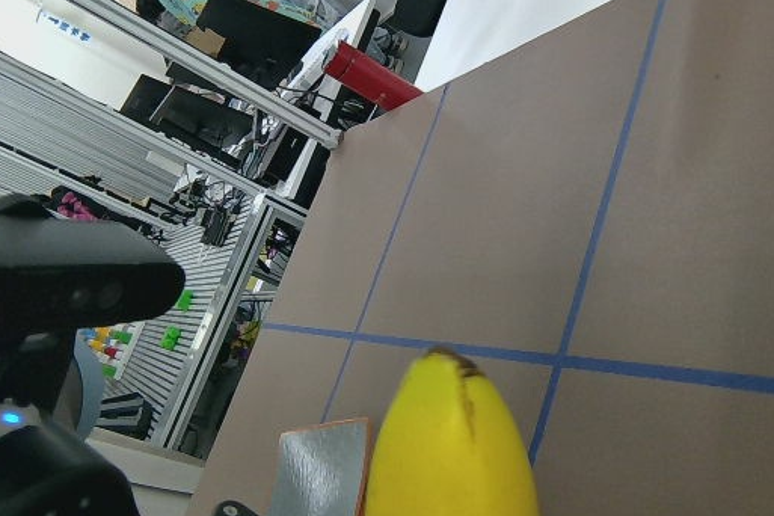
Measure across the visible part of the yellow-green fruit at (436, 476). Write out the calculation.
True size: about 3.6 cm
Edge pixels: (370, 476), (531, 476)
Apparent size = 531 - 370 = 161 px
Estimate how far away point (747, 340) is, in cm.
44.2
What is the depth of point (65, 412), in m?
0.250
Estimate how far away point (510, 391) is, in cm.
61.3
